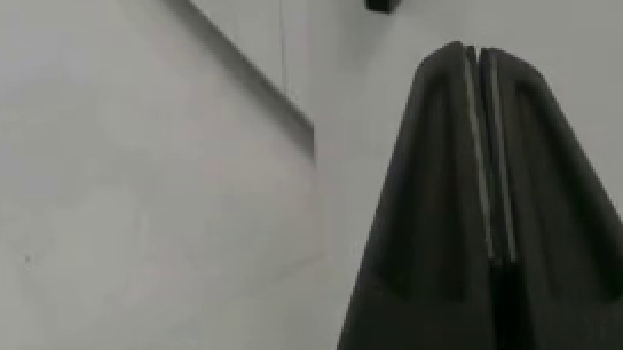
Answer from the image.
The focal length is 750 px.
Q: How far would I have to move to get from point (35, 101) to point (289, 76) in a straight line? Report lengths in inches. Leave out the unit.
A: 17.8
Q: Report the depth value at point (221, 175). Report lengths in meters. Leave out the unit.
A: 1.078
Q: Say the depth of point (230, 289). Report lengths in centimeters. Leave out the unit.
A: 93.7
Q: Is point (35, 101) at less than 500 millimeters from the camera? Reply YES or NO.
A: NO
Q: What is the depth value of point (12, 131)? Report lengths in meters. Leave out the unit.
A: 1.172
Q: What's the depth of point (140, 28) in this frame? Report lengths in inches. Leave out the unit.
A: 53.4
